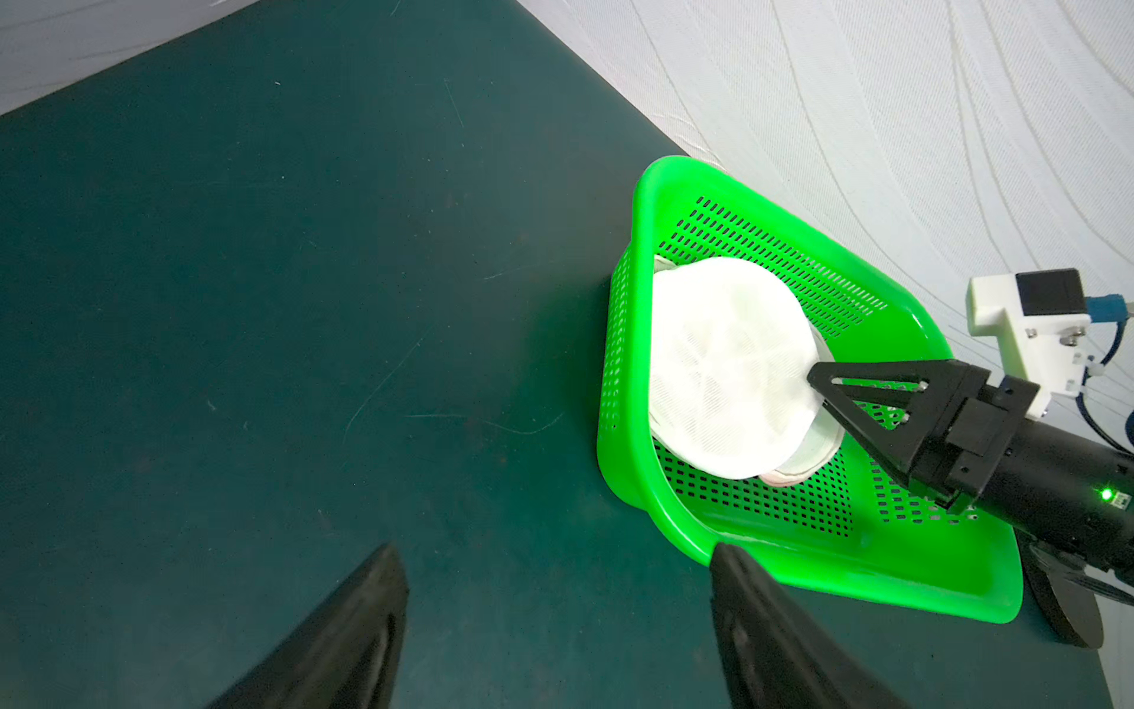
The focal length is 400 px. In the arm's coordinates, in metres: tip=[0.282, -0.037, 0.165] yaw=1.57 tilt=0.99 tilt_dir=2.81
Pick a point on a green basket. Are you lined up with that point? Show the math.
Green basket: at (840, 535)
Where the gripper would land if lowered straight down: (437, 555)
Offset right in the picture ≈ 0.355 m
Offset up in the picture ≈ 0.010 m
Picture right, in the arm's axes = (cos(yaw), sin(yaw)) = (cos(1.57), sin(1.57)) = (0.001, 1.000)
Picture up, in the arm's axes = (-sin(yaw), cos(yaw)) = (-1.000, 0.001)
Move = offset right * picture right + offset up * picture up = 0.355 * (0.001, 1.000) + 0.010 * (-1.000, 0.001) = (-0.010, 0.355) m
Goal = tip + move = (0.282, -0.037) + (-0.010, 0.355) = (0.272, 0.318) m
Length of the move = sqrt((-0.010)^2 + 0.355^2) = 0.355 m
Lined up (within 0.02 m)? 0.355 >= 0.02, so no
